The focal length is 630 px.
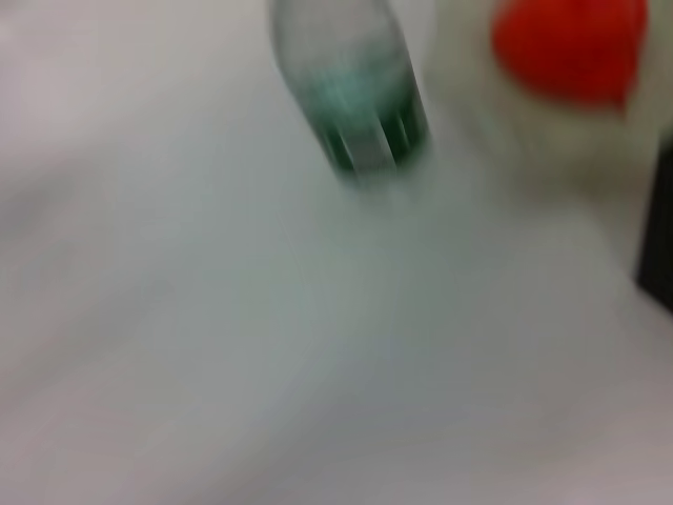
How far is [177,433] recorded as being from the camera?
0.32 metres

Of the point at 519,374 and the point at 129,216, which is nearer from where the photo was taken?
the point at 519,374

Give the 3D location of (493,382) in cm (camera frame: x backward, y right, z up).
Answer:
(-29.0, 6.8, -5.8)

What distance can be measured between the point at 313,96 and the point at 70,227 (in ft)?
0.70

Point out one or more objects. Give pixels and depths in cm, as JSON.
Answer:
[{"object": "bottle", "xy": [352, 95], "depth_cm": 30.0}]

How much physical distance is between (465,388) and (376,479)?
57 millimetres

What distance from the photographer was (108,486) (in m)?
0.32

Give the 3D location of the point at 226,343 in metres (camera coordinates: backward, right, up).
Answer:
(-0.342, -0.063, -0.048)

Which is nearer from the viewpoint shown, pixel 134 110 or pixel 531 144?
pixel 531 144

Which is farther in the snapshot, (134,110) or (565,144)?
(134,110)

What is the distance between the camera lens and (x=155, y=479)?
1.022 feet

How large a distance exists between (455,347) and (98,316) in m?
0.21

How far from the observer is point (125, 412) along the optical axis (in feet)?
1.10

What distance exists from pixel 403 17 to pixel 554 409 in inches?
11.41

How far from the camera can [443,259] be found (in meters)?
0.33

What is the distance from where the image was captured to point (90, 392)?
34.9cm

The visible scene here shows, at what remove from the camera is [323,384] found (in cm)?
31.3

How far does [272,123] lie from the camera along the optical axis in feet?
1.39
